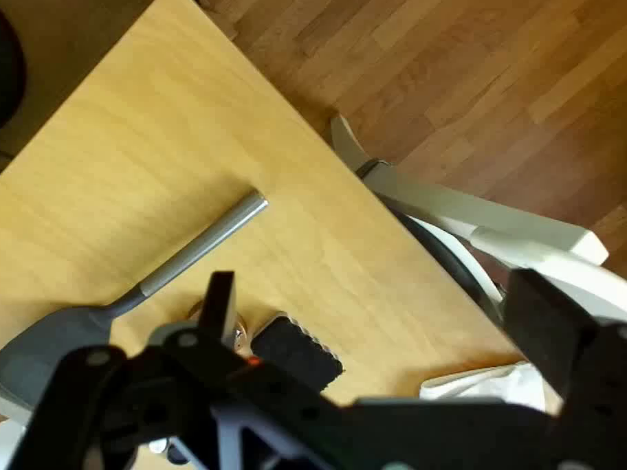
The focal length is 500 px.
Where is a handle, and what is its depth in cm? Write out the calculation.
Location: (249, 206)
Edges: (110, 316), (263, 196)
Span in pixels = √((263 - 110)² + (316 - 196)²) = 194 px
Physical span ≈ 21.3 cm
Distance = focal length · physical span / span in pixels = 500 · 21.3 / 194 = 54.9 cm
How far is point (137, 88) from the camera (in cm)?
46.5
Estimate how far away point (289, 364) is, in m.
0.58
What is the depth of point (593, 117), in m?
1.25
